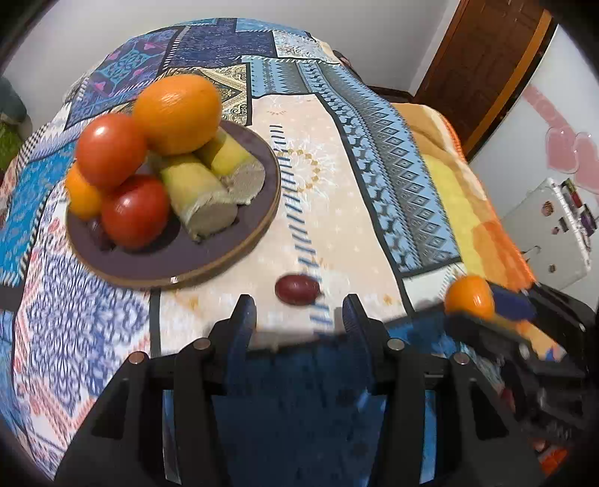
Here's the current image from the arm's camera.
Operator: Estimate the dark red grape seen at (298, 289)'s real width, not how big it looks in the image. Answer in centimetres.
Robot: Roughly 2.8 cm
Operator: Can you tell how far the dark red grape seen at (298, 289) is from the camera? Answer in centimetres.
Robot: Roughly 13.5 cm
